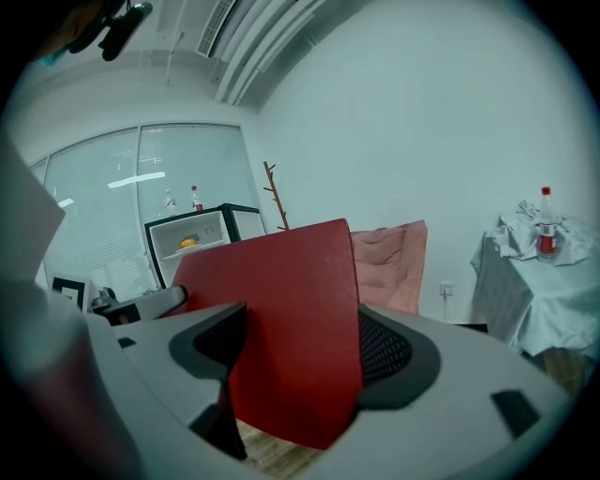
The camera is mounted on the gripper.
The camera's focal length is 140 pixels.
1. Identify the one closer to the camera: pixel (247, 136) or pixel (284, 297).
pixel (284, 297)
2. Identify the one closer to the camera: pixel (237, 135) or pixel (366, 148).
pixel (366, 148)
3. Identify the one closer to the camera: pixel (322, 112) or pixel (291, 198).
pixel (322, 112)
